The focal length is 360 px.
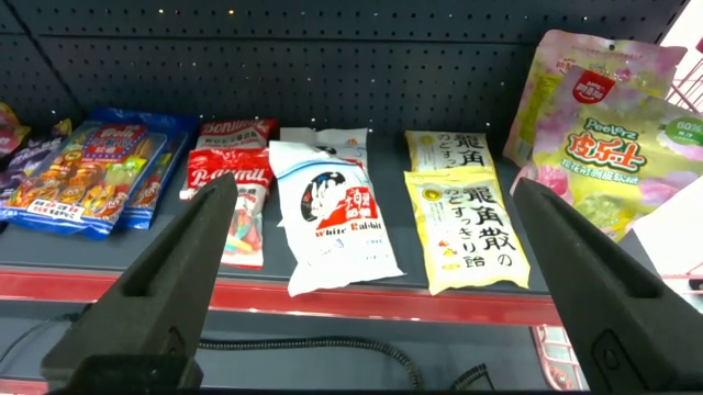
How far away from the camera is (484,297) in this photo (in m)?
0.40

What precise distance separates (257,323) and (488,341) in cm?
47.1

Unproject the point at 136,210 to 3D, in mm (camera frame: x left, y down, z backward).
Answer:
(273, 7, -453)

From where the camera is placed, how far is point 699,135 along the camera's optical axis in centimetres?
33.5

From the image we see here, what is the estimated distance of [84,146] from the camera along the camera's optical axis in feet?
1.63

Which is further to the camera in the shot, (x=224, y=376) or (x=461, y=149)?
(x=224, y=376)

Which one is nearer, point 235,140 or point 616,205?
point 616,205

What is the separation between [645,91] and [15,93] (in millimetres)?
875

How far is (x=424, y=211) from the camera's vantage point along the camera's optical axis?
0.45 meters

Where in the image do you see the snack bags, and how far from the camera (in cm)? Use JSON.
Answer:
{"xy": [330, 214], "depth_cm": 41.7}

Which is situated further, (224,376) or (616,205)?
(224,376)

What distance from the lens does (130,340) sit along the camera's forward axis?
2.63 inches

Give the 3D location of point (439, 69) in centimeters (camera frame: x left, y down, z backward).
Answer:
(-12.1, -18.5, -48.6)

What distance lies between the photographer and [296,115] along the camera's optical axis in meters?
0.55

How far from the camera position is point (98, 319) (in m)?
0.07

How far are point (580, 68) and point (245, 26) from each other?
0.40m

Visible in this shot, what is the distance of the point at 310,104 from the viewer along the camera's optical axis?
537mm

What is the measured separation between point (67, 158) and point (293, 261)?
1.159 ft
